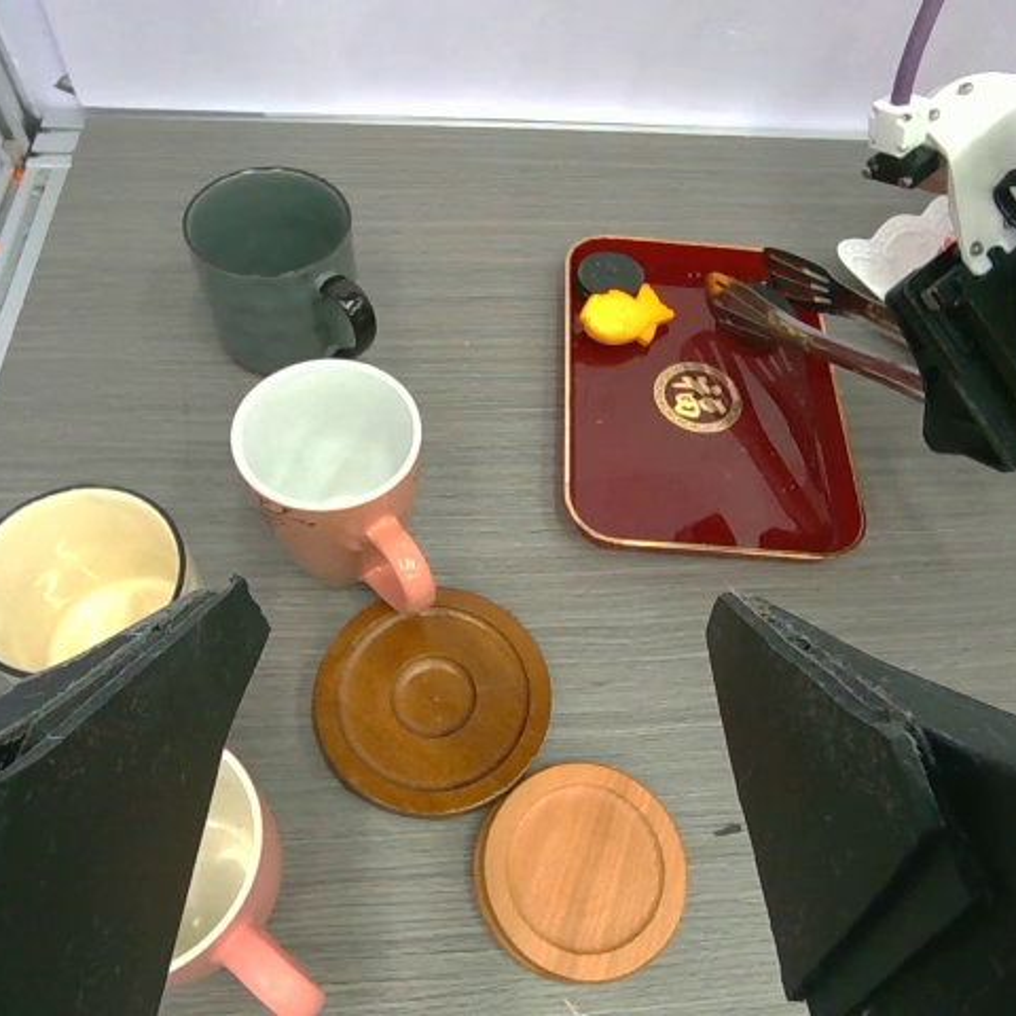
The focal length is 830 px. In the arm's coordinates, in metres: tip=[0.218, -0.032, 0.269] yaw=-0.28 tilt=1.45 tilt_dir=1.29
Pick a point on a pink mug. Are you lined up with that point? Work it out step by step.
Pink mug: at (324, 434)
Where the gripper would land if it went straight down: (453, 868)
Offset right in the picture ≈ -0.068 m
Offset up in the picture ≈ 0.185 m
Picture right, in the arm's axes = (cos(yaw), sin(yaw)) = (cos(-0.28), sin(-0.28)) = (0.961, -0.276)
Picture up, in the arm's axes = (-sin(yaw), cos(yaw)) = (0.276, 0.961)
Move = offset right * picture right + offset up * picture up = -0.068 * (0.961, -0.276) + 0.185 * (0.276, 0.961) = (-0.014, 0.197) m
Goal = tip + move = (0.218, -0.032) + (-0.014, 0.197) = (0.204, 0.165) m
Distance to move = sqrt((-0.014)^2 + 0.197^2) = 0.197 m
Lined up (within 0.02 m)? 0.197 >= 0.02, so no
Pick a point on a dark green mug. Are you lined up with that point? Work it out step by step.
Dark green mug: at (265, 231)
Where the gripper would land if it went straight down: (453, 868)
Offset right in the picture ≈ -0.119 m
Offset up in the picture ≈ 0.339 m
Picture right, in the arm's axes = (cos(yaw), sin(yaw)) = (cos(-0.28), sin(-0.28)) = (0.961, -0.276)
Picture up, in the arm's axes = (-sin(yaw), cos(yaw)) = (0.276, 0.961)
Move = offset right * picture right + offset up * picture up = -0.119 * (0.961, -0.276) + 0.339 * (0.276, 0.961) = (-0.021, 0.359) m
Goal = tip + move = (0.218, -0.032) + (-0.021, 0.359) = (0.197, 0.327) m
Distance to move = sqrt((-0.021)^2 + 0.359^2) = 0.360 m
Lined up (within 0.02 m)? 0.360 >= 0.02, so no
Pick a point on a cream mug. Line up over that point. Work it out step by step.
Cream mug: at (81, 561)
Where the gripper would land if it went straight down: (453, 868)
Offset right in the picture ≈ -0.171 m
Offset up in the picture ≈ 0.118 m
Picture right, in the arm's axes = (cos(yaw), sin(yaw)) = (cos(-0.28), sin(-0.28)) = (0.961, -0.276)
Picture up, in the arm's axes = (-sin(yaw), cos(yaw)) = (0.276, 0.961)
Move = offset right * picture right + offset up * picture up = -0.171 * (0.961, -0.276) + 0.118 * (0.276, 0.961) = (-0.132, 0.161) m
Goal = tip + move = (0.218, -0.032) + (-0.132, 0.161) = (0.086, 0.129) m
Distance to move = sqrt((-0.132)^2 + 0.161^2) = 0.208 m
Lined up before the move (within 0.02 m)? 0.208 >= 0.02, so no
